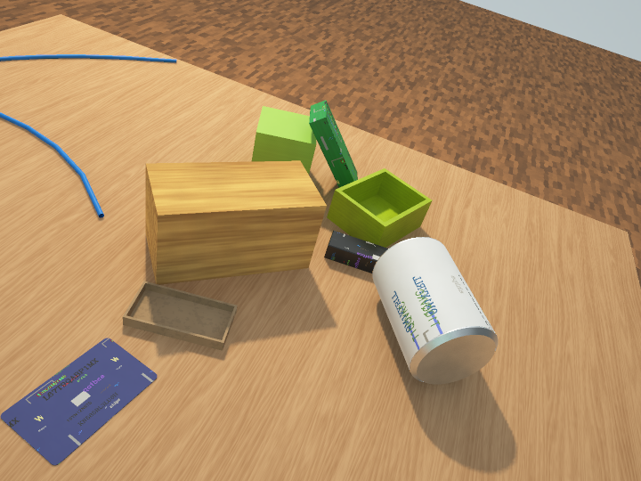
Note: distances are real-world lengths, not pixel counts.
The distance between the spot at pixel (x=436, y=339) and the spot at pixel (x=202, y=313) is 192 mm.
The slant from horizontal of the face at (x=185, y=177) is 0 degrees.
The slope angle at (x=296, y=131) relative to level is 0 degrees.
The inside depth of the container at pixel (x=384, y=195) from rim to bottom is 34 mm.
